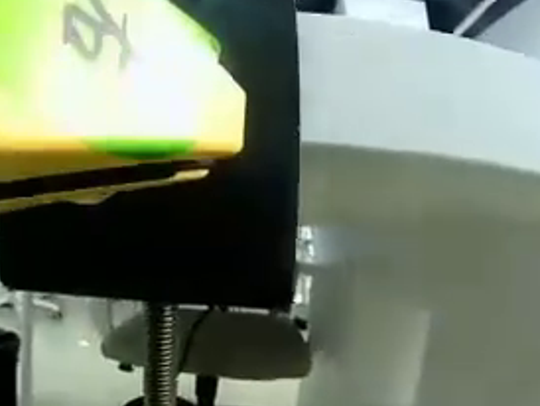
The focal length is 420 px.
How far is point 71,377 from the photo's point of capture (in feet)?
4.85

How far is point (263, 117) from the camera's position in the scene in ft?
0.21

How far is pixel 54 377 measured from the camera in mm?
1435

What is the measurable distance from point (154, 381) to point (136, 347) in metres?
0.89

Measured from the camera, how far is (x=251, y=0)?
0.215 ft

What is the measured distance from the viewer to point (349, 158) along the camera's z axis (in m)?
0.07

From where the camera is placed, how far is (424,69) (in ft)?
0.23

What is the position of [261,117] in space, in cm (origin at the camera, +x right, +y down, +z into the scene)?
(-0.1, -1.3, 6.4)

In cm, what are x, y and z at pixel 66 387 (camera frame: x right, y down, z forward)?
(-77.0, 72.1, 136.4)

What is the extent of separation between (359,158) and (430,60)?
2.4cm

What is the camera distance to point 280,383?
169.8 centimetres

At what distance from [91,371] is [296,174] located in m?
1.85

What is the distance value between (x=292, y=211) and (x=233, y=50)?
0.090ft

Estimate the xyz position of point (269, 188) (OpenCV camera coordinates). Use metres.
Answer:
(0.000, -0.002, 0.064)

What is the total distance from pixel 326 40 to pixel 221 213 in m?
0.04

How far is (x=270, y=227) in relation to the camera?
6.4cm

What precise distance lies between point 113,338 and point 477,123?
97.8cm

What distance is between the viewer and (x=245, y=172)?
0.06 meters
